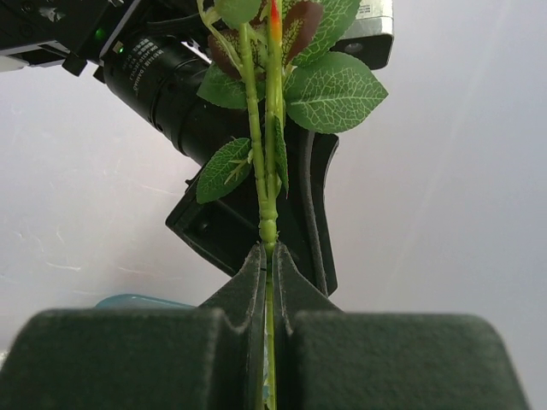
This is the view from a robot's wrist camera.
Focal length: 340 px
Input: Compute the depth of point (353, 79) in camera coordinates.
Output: 14.0 centimeters
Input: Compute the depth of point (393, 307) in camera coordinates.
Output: 63.4 centimeters
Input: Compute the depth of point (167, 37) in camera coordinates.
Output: 21.0 centimeters
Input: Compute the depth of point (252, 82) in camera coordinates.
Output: 13.8 centimeters
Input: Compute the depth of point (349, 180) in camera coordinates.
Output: 74.5 centimeters
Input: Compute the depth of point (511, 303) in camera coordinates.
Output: 49.3 centimeters
